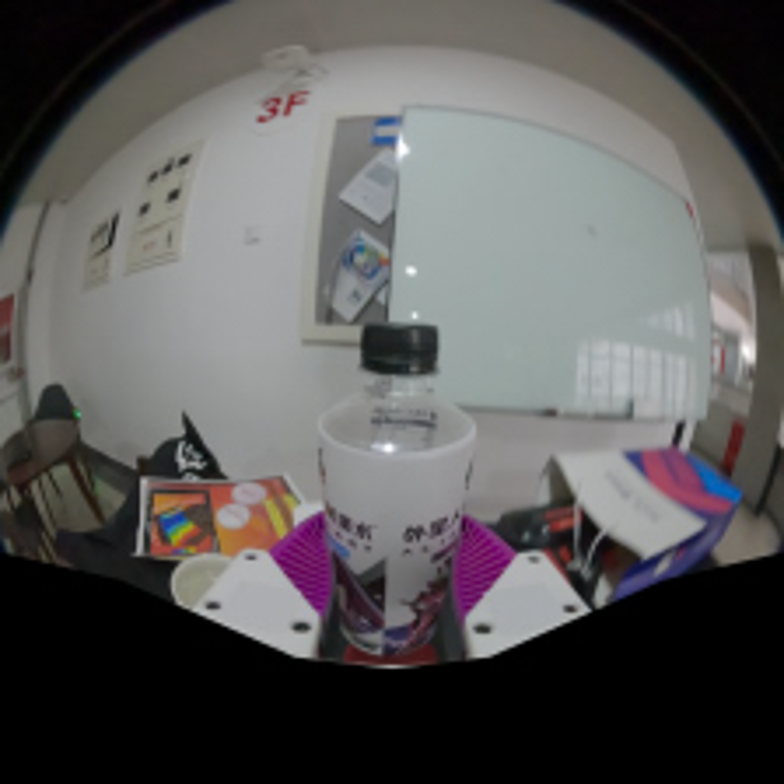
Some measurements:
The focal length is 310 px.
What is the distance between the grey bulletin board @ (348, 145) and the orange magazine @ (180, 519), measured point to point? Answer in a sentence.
I get 135.1 centimeters.
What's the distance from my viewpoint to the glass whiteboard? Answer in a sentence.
The depth is 64.6 centimeters.
